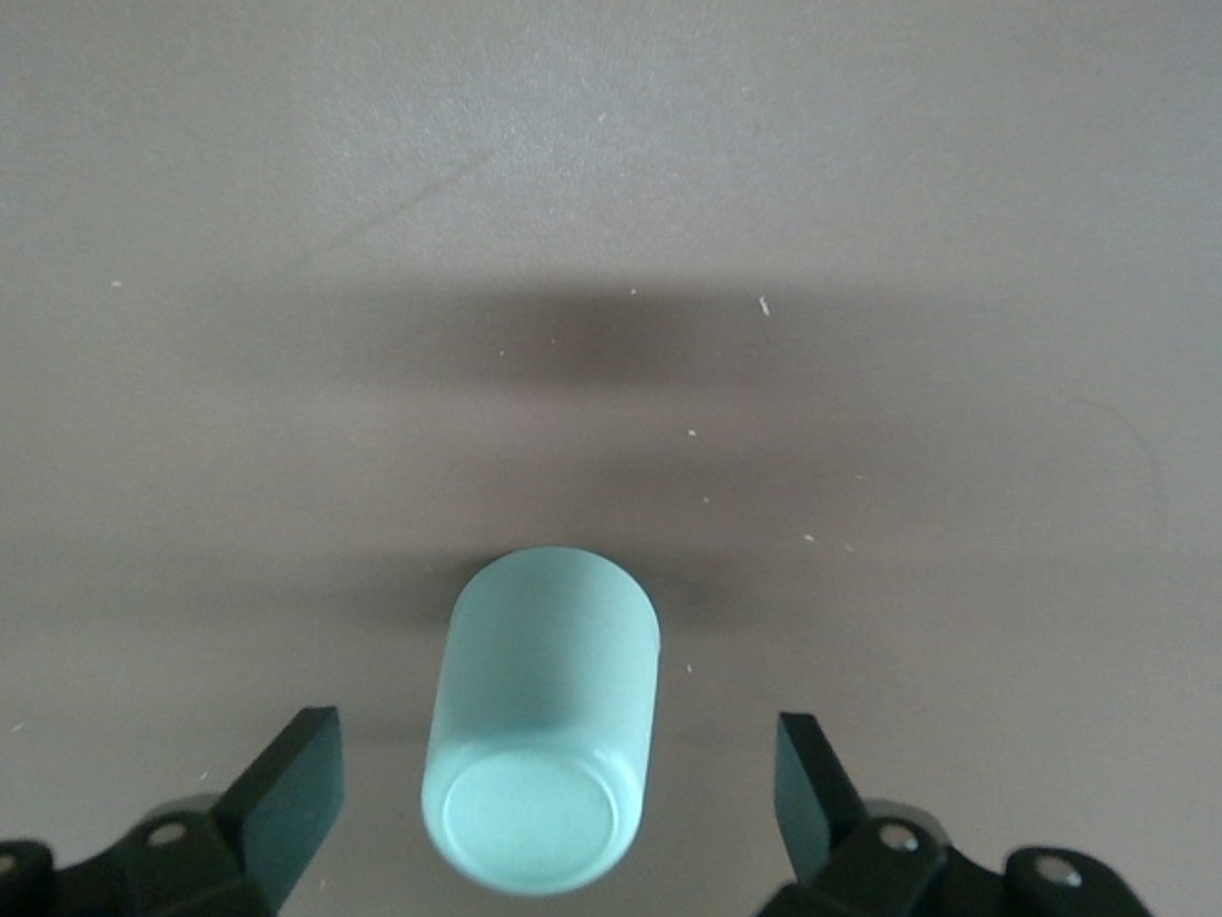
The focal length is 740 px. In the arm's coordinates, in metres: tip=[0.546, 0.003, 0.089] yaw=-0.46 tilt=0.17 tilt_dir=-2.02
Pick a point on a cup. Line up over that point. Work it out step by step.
Cup: at (545, 736)
Going straight down, the gripper lands at: (576, 613)
Gap right in the image ~ -0.007 m
Gap up in the image ~ -0.009 m
Image right, in the arm's axes = (cos(yaw), sin(yaw)) = (cos(-0.46), sin(-0.46)) = (0.896, -0.444)
Image up, in the arm's axes = (-sin(yaw), cos(yaw)) = (0.444, 0.896)
Move = gap right * image right + gap up * image up = -0.007 * (0.896, -0.444) + (-0.009) * (0.444, 0.896) = (-0.010, -0.005) m
Goal = tip + move = (0.546, 0.003) + (-0.010, -0.005) = (0.536, -0.002) m
Distance to move = sqrt((-0.010)**2 + (-0.005)**2) = 0.011 m
Lined up to begin with (within 0.02 m)? 0.011 < 0.02, so yes
